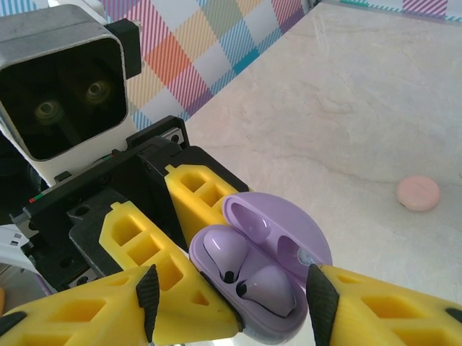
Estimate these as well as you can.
With x counting up from the image's left edge, would assigning the wireless bluetooth earbuds located at 225,258's x to the salmon-pink round disc by mistake give an x that is too large or too small?
[a] too large
[b] too small
-> [b]
Would the wireless bluetooth earbuds located at 225,258 slide through a gap that the salmon-pink round disc only barely fits through?
[a] yes
[b] no
-> [a]
If the image were cropped to keep only x < width / 2, would the salmon-pink round disc be cut out?
[a] no
[b] yes
-> [b]
If a sorter got both items wrong, which would it have put in the 'small' bin: the salmon-pink round disc or the wireless bluetooth earbuds located at 225,258?
[a] the salmon-pink round disc
[b] the wireless bluetooth earbuds
-> [a]
